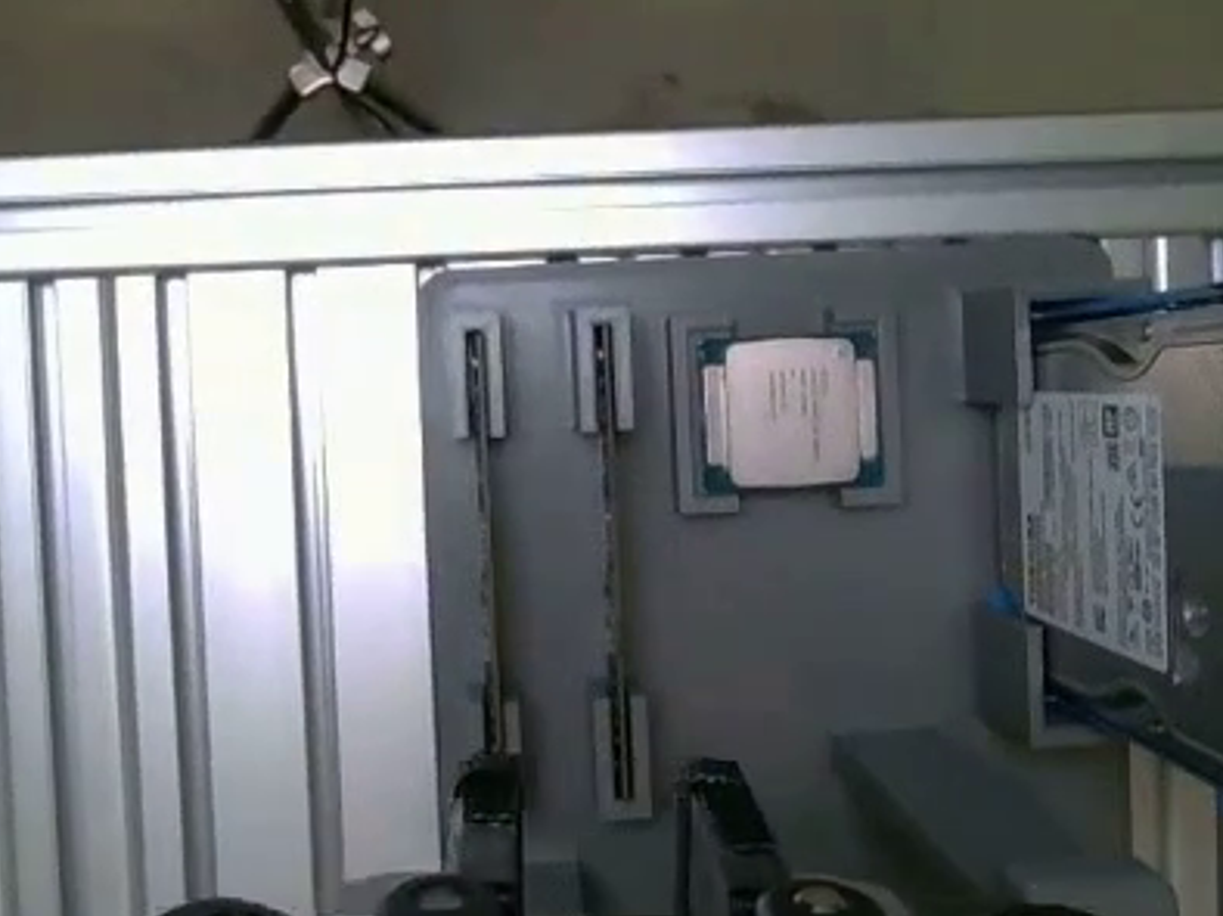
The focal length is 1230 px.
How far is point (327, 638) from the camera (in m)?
0.373
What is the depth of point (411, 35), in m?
1.205
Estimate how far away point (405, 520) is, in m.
0.369
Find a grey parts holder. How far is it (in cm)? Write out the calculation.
Location: (783, 622)
Edges: (433, 599), (994, 568)
Size in pixels = √((994 - 433)² + (599 - 568)²) = 562 px
Actual size ≈ 16.7 cm
Distance from the camera = focal length · actual size / size in pixels = 1230 · 16.7 / 562 = 36.5 cm
